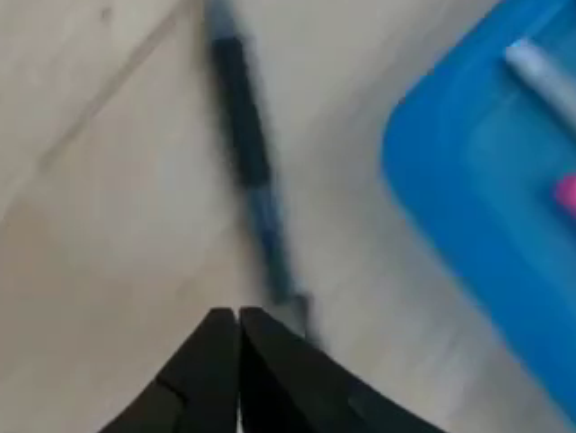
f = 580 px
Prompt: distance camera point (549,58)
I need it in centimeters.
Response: 19

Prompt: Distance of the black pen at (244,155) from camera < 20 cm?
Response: Yes

